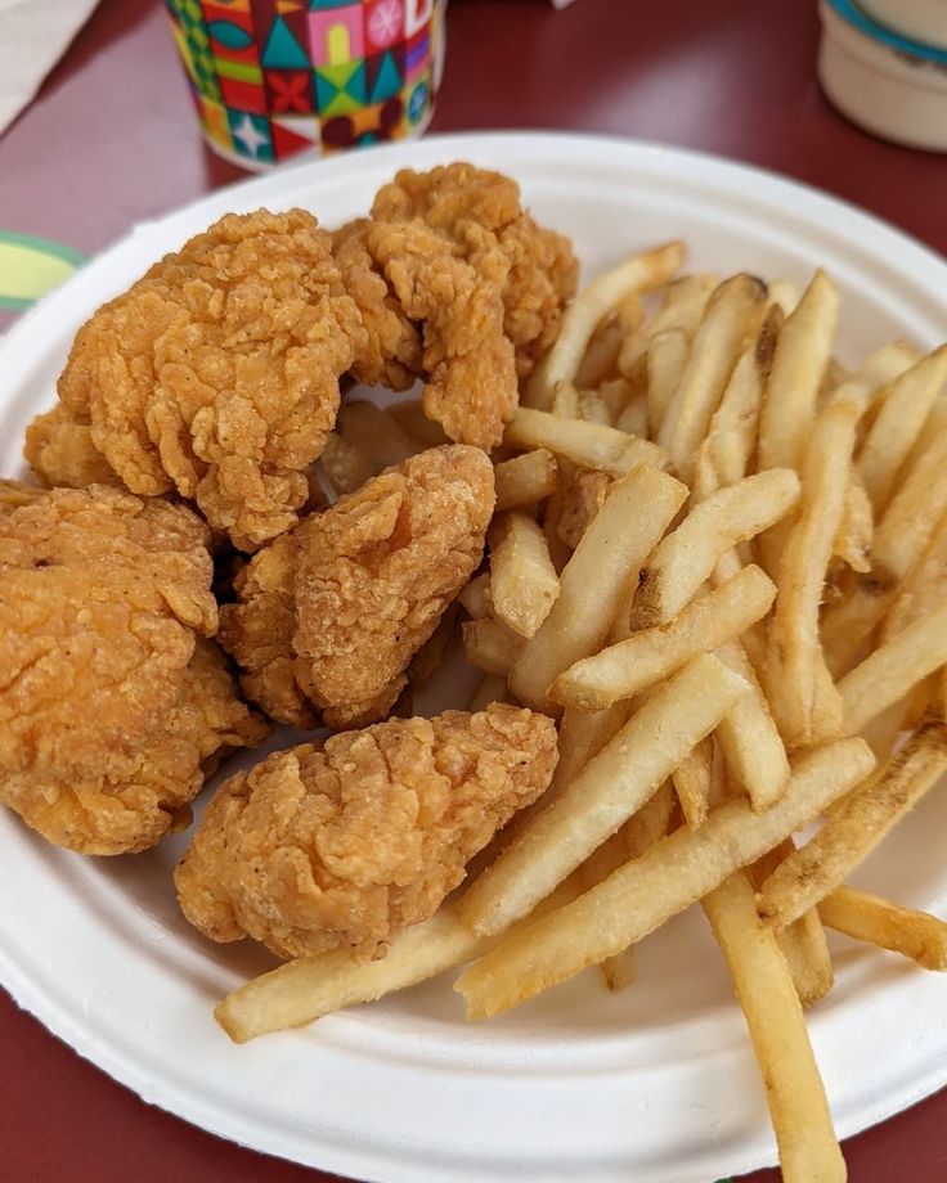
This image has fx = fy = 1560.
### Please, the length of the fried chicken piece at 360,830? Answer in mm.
I'd say 77 millimetres.

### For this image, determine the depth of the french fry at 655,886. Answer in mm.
Looks like 296 millimetres.

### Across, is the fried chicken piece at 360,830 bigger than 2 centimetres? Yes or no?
Yes.

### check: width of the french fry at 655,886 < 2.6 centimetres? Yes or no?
Yes.

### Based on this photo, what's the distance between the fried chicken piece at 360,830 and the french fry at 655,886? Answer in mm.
approx 57 millimetres

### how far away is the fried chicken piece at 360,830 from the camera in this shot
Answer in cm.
28.6 centimetres.

